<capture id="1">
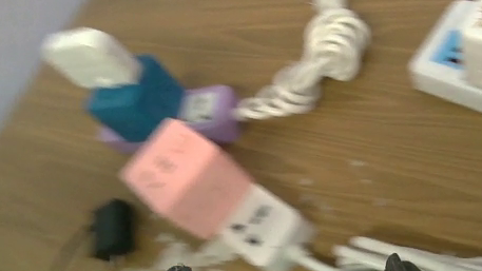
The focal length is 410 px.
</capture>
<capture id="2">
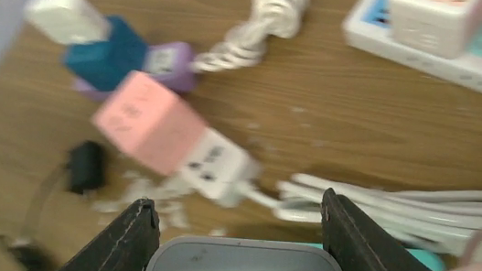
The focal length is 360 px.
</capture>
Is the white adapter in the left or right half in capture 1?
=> left
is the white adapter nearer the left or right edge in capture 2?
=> left
